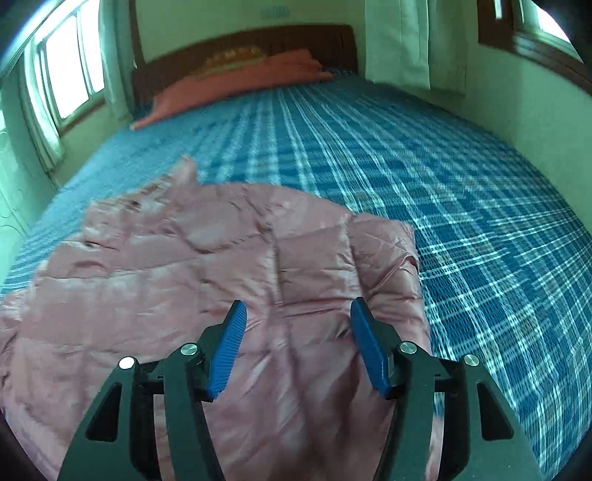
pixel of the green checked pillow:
Not in this picture
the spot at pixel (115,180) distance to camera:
15.1 inches
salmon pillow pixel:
(241,81)
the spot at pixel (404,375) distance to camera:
2.4 inches
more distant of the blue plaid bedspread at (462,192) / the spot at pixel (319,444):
The blue plaid bedspread at (462,192)
